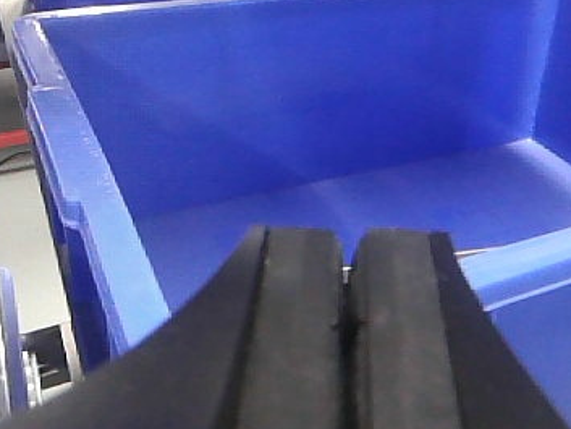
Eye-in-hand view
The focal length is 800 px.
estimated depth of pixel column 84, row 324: 39.2 cm
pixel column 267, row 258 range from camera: 11.0 cm
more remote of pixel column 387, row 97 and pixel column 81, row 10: Pixel column 387, row 97
